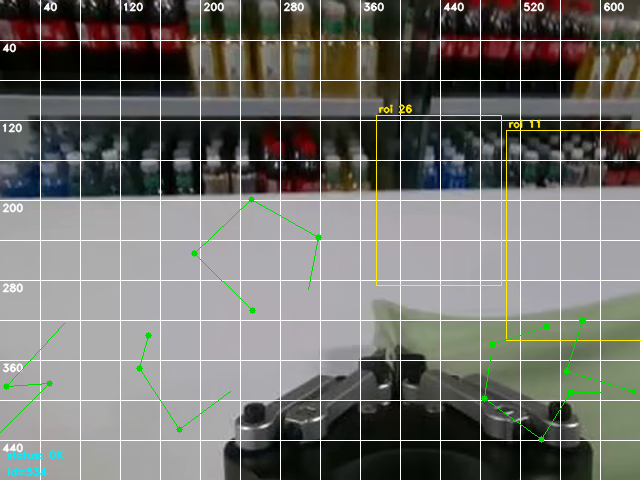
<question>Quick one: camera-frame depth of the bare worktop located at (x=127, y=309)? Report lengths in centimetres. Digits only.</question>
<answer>29.0</answer>
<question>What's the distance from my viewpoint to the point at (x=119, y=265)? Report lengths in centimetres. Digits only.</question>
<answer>32.9</answer>
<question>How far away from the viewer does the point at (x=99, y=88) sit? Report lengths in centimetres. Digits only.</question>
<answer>102.6</answer>
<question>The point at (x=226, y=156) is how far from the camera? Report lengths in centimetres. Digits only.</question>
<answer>117.2</answer>
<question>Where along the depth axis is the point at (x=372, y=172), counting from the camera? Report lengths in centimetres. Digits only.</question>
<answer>121.8</answer>
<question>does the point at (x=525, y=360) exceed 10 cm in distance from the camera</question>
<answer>yep</answer>
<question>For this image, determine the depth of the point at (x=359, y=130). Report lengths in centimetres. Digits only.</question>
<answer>132.4</answer>
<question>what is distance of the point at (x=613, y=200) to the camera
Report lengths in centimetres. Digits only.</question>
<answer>44.2</answer>
